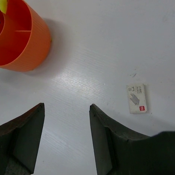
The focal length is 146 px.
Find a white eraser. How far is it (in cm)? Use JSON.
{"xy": [137, 98], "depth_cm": 27.1}
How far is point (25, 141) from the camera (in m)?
0.09
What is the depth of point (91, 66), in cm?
32.1
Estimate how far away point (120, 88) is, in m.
0.30
